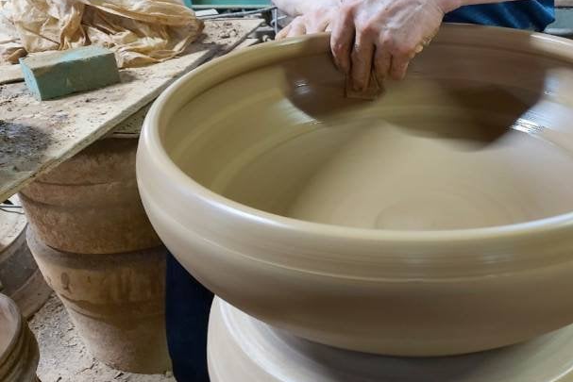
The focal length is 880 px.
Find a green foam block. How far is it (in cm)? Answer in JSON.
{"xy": [69, 72], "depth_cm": 127.5}
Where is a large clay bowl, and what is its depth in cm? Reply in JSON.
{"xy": [420, 188], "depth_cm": 94.3}
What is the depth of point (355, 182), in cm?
95.3
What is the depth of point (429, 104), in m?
1.041
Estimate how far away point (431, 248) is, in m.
0.663
